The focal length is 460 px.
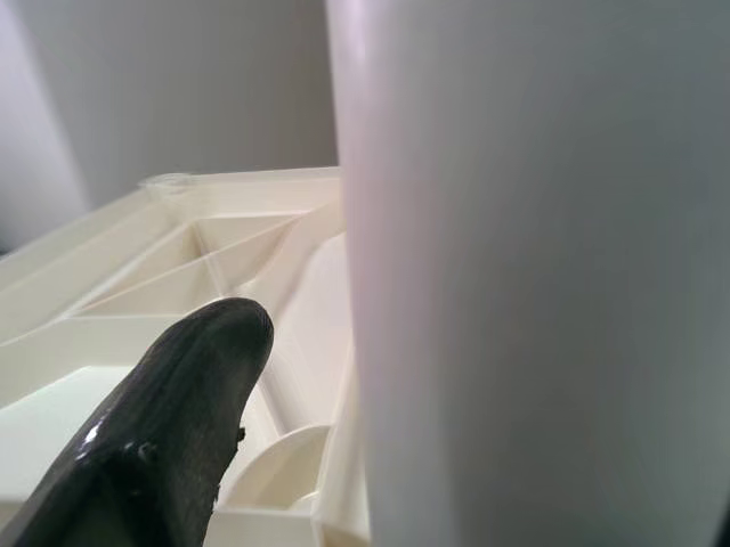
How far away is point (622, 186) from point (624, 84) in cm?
1.8

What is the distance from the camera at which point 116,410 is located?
0.06 meters

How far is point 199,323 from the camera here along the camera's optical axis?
8.3cm

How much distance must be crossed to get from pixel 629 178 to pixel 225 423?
8.2cm

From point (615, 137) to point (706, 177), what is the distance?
0.02 meters

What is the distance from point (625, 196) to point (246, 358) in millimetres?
75

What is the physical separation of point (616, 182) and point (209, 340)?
0.254 feet

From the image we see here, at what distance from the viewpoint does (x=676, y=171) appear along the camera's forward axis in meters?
0.08

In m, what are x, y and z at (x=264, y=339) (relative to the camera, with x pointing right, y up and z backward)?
(-0.020, -0.014, -0.094)

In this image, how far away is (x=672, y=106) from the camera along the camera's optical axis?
0.264 ft

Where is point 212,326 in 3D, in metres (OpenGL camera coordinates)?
(-0.027, -0.010, -0.082)

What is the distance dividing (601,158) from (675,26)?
2.4cm

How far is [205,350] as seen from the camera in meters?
0.07

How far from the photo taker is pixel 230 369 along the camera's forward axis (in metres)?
0.08

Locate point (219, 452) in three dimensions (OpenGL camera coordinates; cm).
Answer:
(-2.2, -2.8, -7.0)

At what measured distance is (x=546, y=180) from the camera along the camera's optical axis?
89mm

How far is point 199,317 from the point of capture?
0.09 meters

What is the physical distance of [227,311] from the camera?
9.0 centimetres
